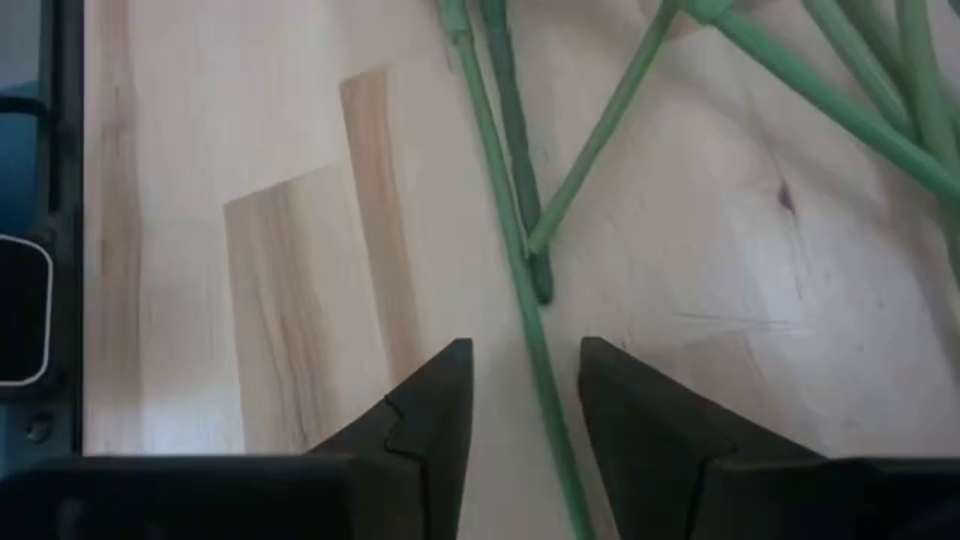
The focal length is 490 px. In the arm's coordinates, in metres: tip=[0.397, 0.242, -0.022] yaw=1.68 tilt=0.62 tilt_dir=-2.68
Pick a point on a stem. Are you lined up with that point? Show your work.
Stem: pixel (518, 270)
Going straight down, the gripper lands at: (528, 354)
Error right in the image ≈ 0.000 m
Error up in the image ≈ 0.017 m
Image right, in the arm's axes = (cos(yaw), sin(yaw)) = (cos(1.68), sin(1.68)) = (-0.109, 0.994)
Image up, in the arm's axes = (-sin(yaw), cos(yaw)) = (-0.994, -0.109)
Move = error right · image right + error up · image up = 0.000 · (-0.109, 0.994) + 0.017 · (-0.994, -0.109) = (-0.017, -0.002) m
Goal = tip + move = (0.397, 0.242) + (-0.017, -0.002) = (0.380, 0.240) m
Distance to move = √((-0.017)² + (-0.002)²) = 0.017 m
Lined up (within 0.02 m)? 0.017 < 0.02, so yes
